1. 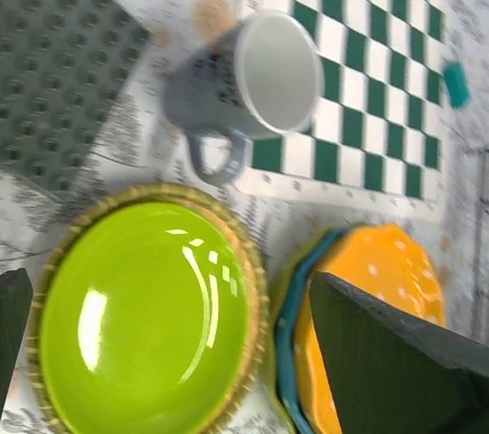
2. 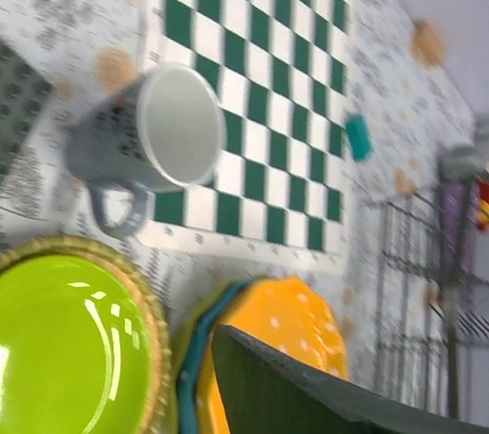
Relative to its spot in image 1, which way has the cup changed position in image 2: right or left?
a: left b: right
a

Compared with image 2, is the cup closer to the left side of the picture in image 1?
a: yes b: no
b

